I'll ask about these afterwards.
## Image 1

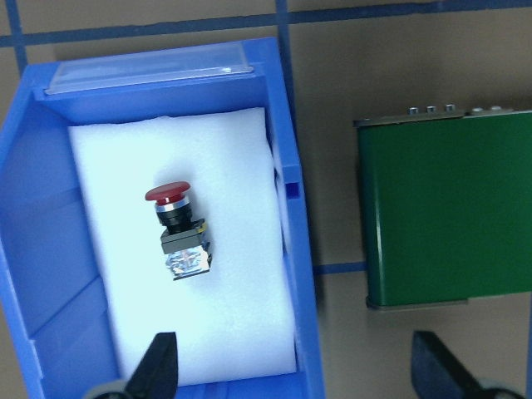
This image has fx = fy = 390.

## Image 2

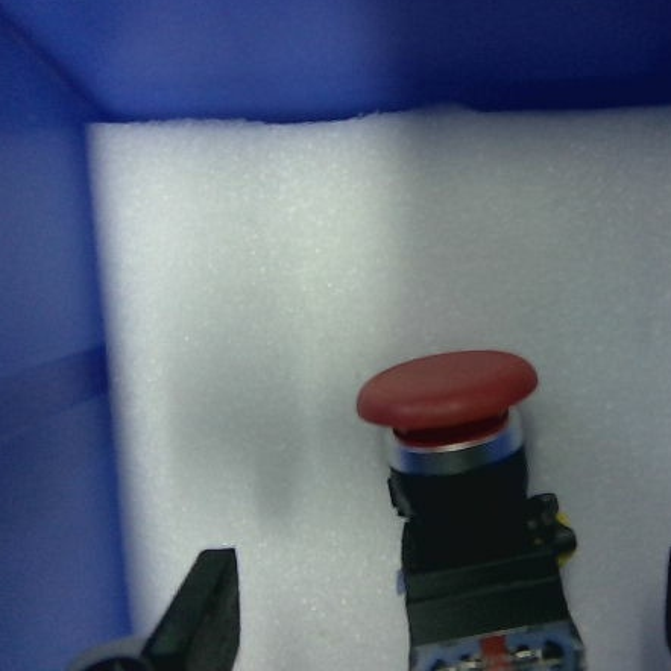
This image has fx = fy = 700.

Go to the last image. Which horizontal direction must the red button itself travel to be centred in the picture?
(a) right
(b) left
b
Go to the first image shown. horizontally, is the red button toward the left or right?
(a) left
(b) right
a
